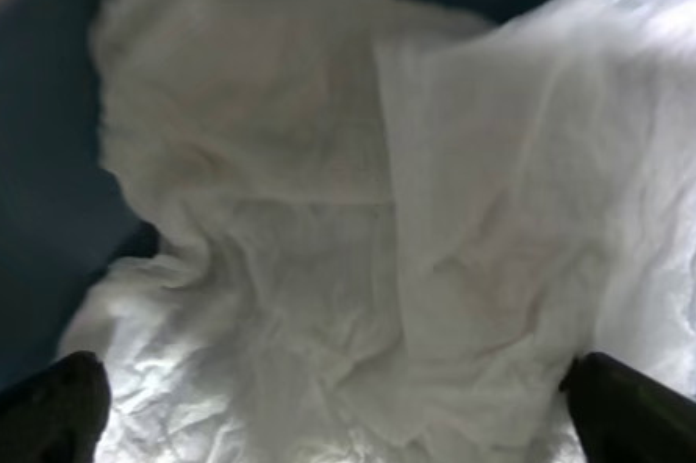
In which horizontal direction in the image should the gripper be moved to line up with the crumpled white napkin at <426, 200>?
right

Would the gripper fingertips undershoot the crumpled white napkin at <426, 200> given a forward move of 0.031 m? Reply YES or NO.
NO

